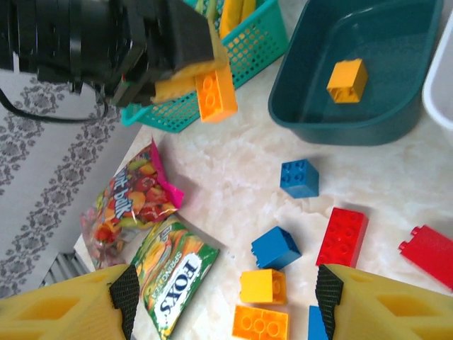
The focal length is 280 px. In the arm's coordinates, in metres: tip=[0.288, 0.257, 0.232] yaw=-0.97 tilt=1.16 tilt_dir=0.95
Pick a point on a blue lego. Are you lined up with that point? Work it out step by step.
Blue lego: at (274, 249)
Spot straight below the gripper: (382, 326)
Error right in the picture ≈ -0.079 m
Error up in the picture ≈ 0.075 m
Picture right, in the arm's axes = (cos(yaw), sin(yaw)) = (cos(-0.97), sin(-0.97)) = (0.565, -0.825)
Picture up, in the arm's axes = (-sin(yaw), cos(yaw)) = (0.825, 0.565)
Move = error right × picture right + error up × picture up = -0.079 × (0.565, -0.825) + 0.075 × (0.825, 0.565) = (0.017, 0.108) m
New position = tip + move = (0.288, 0.257) + (0.017, 0.108) = (0.305, 0.365) m
Distance to move = √(0.017² + 0.108²) = 0.109 m
Lined up (within 0.02 m)? 0.109 ≥ 0.02, so no
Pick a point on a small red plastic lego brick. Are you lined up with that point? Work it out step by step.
Small red plastic lego brick: at (347, 227)
Spot straight below the gripper: (382, 326)
Error right in the picture ≈ -0.004 m
Error up in the picture ≈ 0.085 m
Picture right, in the arm's axes = (cos(yaw), sin(yaw)) = (cos(-0.97), sin(-0.97)) = (0.565, -0.825)
Picture up, in the arm's axes = (-sin(yaw), cos(yaw)) = (0.825, 0.565)
Move = error right × picture right + error up × picture up = -0.004 × (0.565, -0.825) + 0.085 × (0.825, 0.565) = (0.068, 0.051) m
New position = tip + move = (0.288, 0.257) + (0.068, 0.051) = (0.356, 0.308) m
Distance to move = √(0.068² + 0.051²) = 0.085 m
Lined up (within 0.02 m)? 0.085 ≥ 0.02, so no
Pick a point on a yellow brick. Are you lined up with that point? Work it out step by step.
Yellow brick: at (347, 84)
Spot straight below the gripper: (382, 326)
Error right in the picture ≈ 0.041 m (measured parallel to the ground, though from here the point appears left of the landing spot)
Error up in the picture ≈ 0.244 m
Picture right, in the arm's axes = (cos(yaw), sin(yaw)) = (cos(-0.97), sin(-0.97)) = (0.565, -0.825)
Picture up, in the arm's axes = (-sin(yaw), cos(yaw)) = (0.825, 0.565)
Move = error right × picture right + error up × picture up = 0.041 × (0.565, -0.825) + 0.244 × (0.825, 0.565) = (0.224, 0.104) m
New position = tip + move = (0.288, 0.257) + (0.224, 0.104) = (0.512, 0.361) m
Distance to move = √(0.224² + 0.104²) = 0.247 m
Lined up (within 0.02 m)? 0.247 ≥ 0.02, so no
